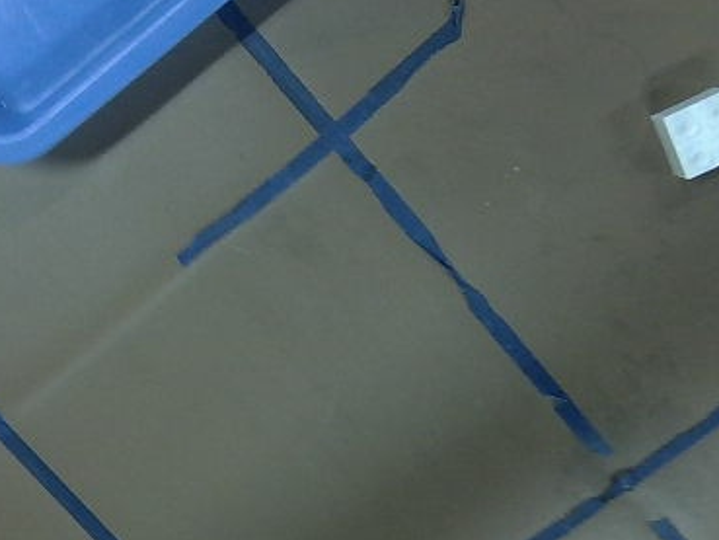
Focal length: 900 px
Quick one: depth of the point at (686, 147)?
16.5 inches
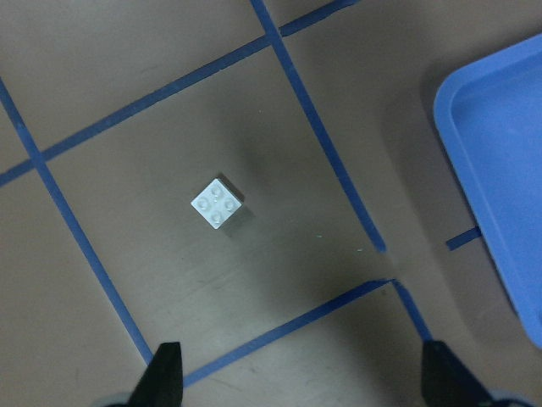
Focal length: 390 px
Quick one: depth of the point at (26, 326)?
14.0 inches
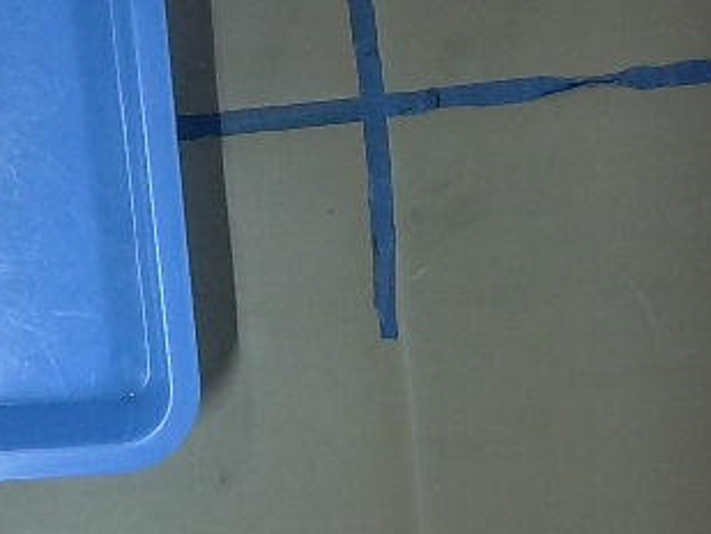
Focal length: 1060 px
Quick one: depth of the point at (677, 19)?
17.1 inches
